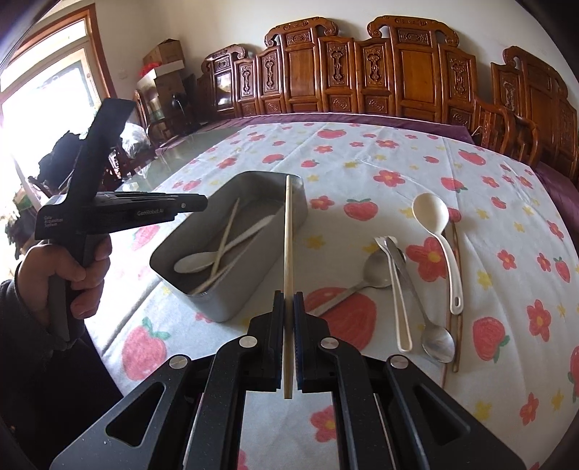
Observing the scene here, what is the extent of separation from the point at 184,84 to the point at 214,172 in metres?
1.881

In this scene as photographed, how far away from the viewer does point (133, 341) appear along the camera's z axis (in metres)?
0.213

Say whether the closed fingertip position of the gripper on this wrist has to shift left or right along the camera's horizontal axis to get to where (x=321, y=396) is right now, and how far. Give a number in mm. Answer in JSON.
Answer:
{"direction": "right", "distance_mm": 27}

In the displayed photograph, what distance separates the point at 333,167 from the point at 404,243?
0.223m

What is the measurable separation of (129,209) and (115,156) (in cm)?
160.5

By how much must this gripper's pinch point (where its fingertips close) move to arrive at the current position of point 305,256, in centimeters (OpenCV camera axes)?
(1.9, -2.2, 13.3)

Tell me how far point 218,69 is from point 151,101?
0.665 m

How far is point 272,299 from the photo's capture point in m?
0.230

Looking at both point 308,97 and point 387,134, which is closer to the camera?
point 387,134

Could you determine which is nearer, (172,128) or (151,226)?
(151,226)

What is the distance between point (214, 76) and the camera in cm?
139.7

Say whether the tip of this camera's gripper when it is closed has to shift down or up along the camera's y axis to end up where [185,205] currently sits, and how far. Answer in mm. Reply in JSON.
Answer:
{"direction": "up", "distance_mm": 74}

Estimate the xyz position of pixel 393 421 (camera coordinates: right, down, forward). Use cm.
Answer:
(3.4, 5.6, 4.8)

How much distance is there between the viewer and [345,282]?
8.93 inches

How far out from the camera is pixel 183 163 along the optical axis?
2.069ft

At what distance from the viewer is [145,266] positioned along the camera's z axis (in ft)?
1.009

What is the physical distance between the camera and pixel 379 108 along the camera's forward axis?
3.268 ft

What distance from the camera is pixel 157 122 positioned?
1.381 m

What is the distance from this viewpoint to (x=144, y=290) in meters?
0.270

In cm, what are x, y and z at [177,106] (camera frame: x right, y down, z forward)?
(-92.9, -115.6, 143.2)

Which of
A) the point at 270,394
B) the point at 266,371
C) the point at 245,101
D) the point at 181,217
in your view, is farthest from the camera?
the point at 245,101

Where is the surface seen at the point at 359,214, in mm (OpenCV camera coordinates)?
(99, -42, 297)

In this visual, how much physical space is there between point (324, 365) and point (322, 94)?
1.429 m

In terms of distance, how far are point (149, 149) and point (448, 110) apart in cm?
214.2

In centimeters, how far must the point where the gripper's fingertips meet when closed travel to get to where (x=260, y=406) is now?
10.8

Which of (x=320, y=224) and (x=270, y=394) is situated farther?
(x=320, y=224)

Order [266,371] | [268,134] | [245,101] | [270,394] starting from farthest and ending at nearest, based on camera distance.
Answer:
[245,101] → [268,134] → [270,394] → [266,371]
